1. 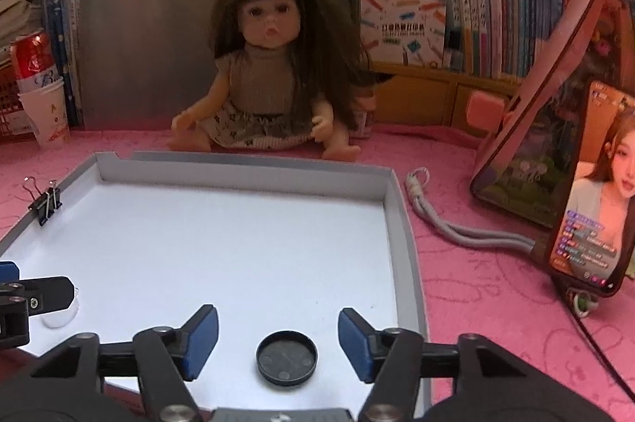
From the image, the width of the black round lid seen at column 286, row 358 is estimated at 3.4 cm.
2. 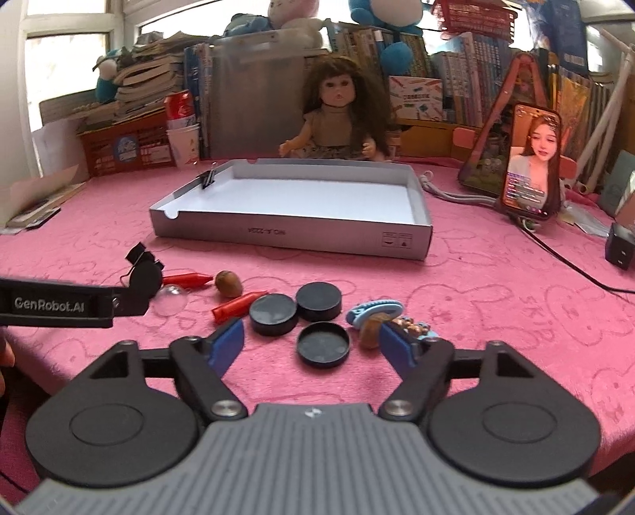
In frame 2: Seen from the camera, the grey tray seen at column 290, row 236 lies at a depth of 28.0 cm.
